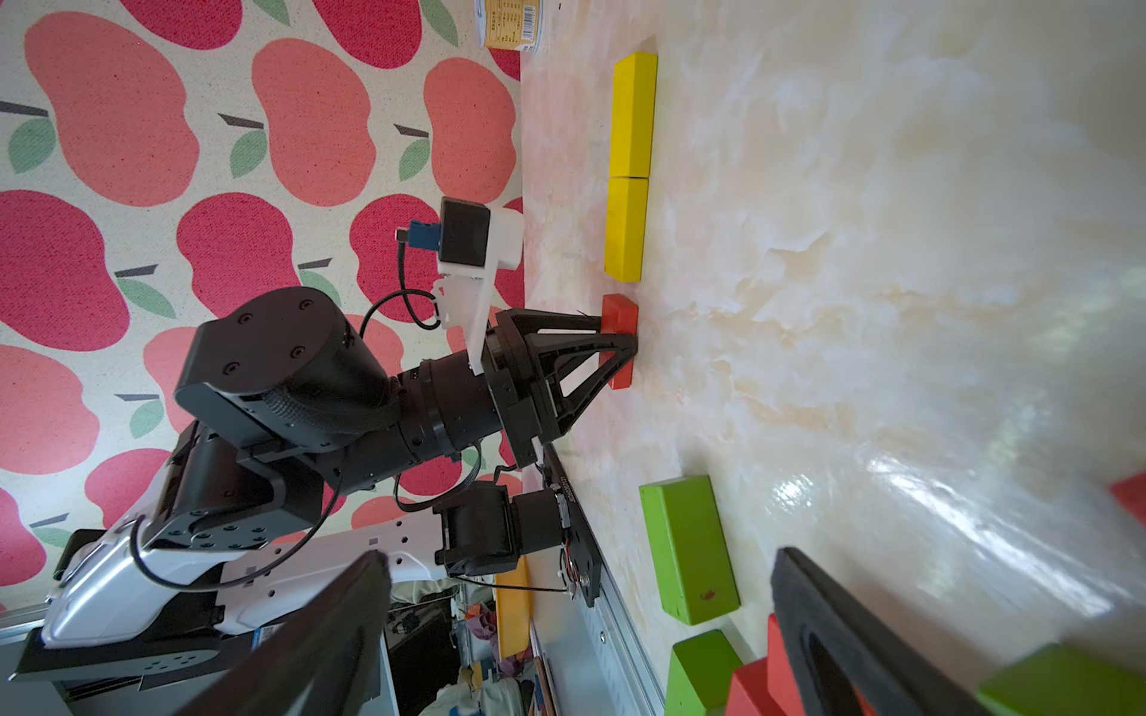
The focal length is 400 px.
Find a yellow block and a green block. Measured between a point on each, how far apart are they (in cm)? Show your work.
Yellow block: pixel (634, 76), depth ≈ 22.4 cm
Green block: pixel (682, 518), depth ≈ 20.3 cm
Difference across the image ≈ 22.3 cm
Depth difference = 22.4 - 20.3 = 2.1 cm
Straight-line distance = √(difference across the image² + depth difference²) = √(22.3² + 2.1²) = 22.4 cm
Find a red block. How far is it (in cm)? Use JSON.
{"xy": [618, 309], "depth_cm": 27.2}
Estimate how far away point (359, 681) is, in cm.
8.7
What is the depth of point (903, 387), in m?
0.119
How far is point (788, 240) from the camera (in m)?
0.153
